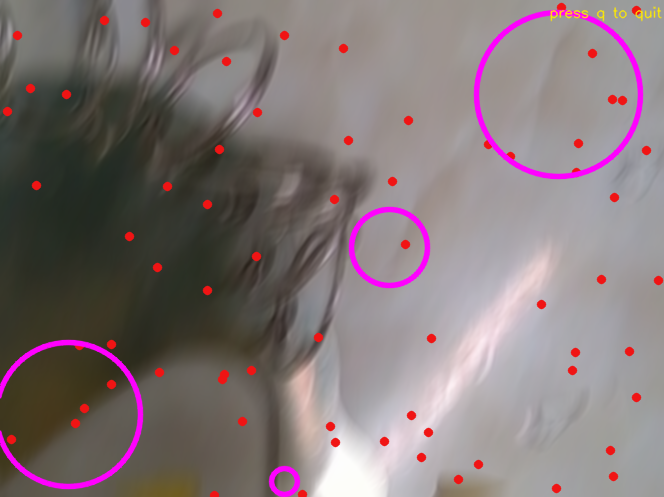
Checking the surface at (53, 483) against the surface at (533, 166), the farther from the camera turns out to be the surface at (533, 166).
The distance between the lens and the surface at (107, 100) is 4 inches.
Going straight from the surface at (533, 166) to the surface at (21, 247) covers 3 inches.
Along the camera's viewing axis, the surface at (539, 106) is 5 inches out.
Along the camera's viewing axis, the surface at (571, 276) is 5 inches out.
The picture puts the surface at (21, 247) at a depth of 4 inches.
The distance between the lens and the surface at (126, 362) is 4 inches.
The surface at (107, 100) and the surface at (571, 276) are 3 inches apart.
